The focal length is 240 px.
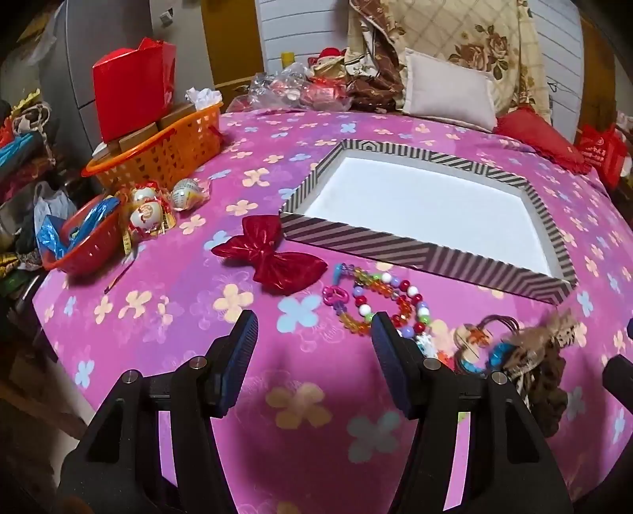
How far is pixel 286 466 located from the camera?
0.376 feet

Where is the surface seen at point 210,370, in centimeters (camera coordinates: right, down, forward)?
(-3.6, 3.9, 7.4)

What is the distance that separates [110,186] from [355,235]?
41.0cm

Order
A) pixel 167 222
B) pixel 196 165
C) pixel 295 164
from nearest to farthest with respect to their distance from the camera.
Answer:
pixel 167 222, pixel 295 164, pixel 196 165

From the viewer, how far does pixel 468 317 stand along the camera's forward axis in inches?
6.94

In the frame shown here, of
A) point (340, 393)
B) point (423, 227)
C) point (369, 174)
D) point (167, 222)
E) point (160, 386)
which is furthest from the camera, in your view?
point (369, 174)

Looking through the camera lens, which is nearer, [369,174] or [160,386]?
[160,386]

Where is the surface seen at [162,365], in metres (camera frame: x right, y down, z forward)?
(-0.131, 0.093, 0.167)

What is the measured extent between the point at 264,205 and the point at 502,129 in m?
0.930

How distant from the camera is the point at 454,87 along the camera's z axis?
67.4 centimetres

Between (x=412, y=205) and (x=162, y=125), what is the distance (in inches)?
17.89

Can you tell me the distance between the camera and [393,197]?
11.81 inches

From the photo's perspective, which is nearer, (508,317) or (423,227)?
(508,317)

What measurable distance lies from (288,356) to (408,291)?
112mm

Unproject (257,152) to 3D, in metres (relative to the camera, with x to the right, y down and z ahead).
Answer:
(-0.115, -0.220, 0.462)

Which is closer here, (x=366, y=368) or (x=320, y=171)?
(x=366, y=368)

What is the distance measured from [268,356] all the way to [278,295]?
2.29 inches

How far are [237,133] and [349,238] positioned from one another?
51.4cm

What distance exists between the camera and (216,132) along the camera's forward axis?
44.7 centimetres

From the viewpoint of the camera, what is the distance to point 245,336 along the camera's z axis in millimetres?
100

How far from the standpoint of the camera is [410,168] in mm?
353

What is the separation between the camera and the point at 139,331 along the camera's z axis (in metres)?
0.192

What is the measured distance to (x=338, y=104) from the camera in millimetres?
743
